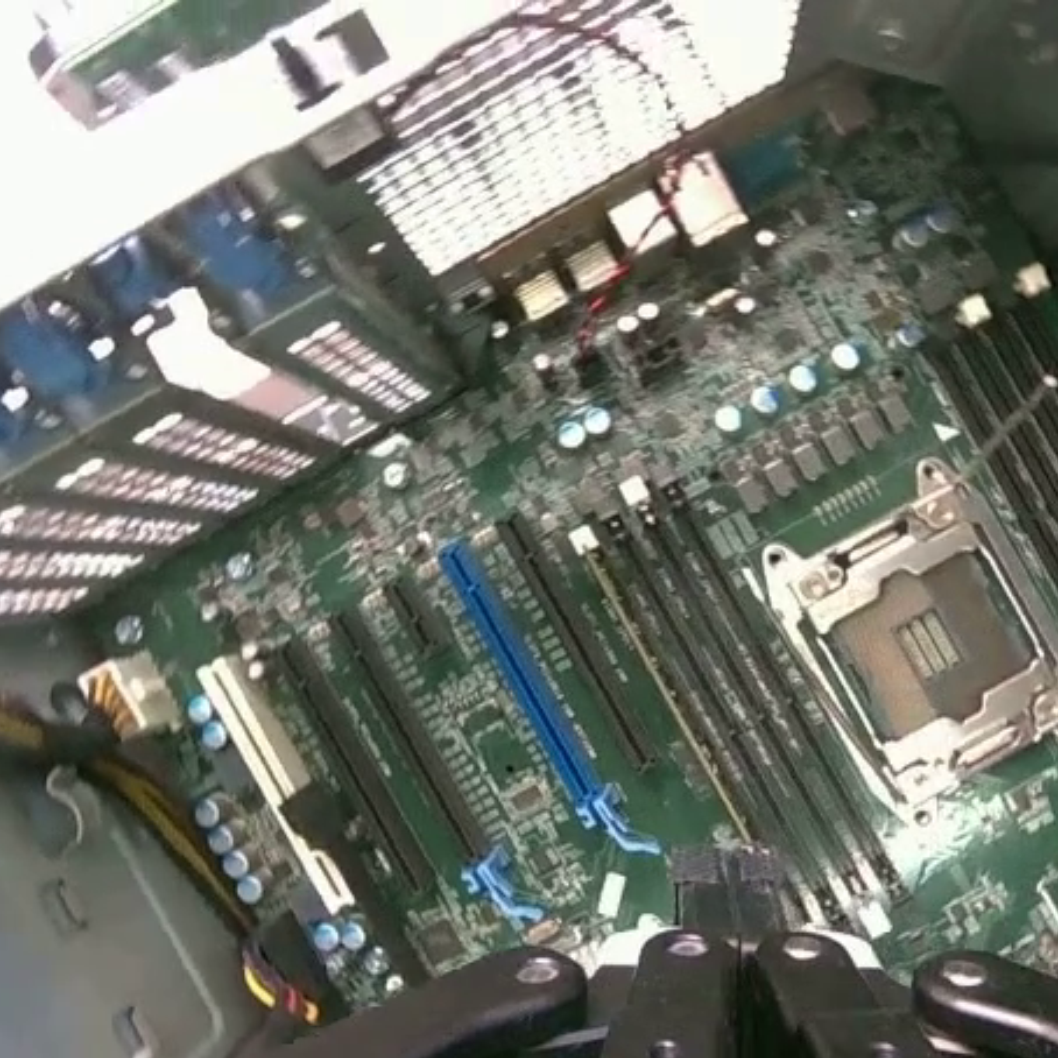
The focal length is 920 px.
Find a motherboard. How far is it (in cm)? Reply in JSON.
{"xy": [788, 560], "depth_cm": 29.0}
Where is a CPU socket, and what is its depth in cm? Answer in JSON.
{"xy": [928, 639], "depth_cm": 29.1}
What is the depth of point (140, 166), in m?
0.144
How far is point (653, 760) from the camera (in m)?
0.286
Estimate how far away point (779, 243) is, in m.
0.293
